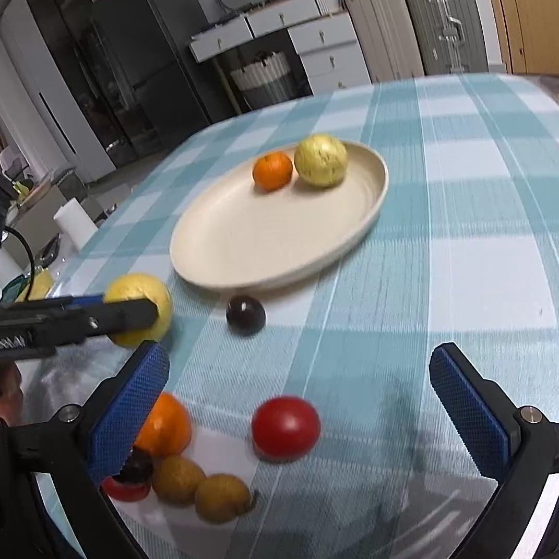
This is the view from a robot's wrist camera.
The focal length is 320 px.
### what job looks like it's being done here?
moving fruit onto a plate

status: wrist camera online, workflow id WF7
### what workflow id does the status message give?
WF7

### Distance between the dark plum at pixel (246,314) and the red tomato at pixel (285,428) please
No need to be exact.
82 mm

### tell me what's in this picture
grippers are working over a table with a blue and white checked cloth, where round fruits in several colours sit on and around a cream plate.

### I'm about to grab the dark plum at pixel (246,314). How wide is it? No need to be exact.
25 mm

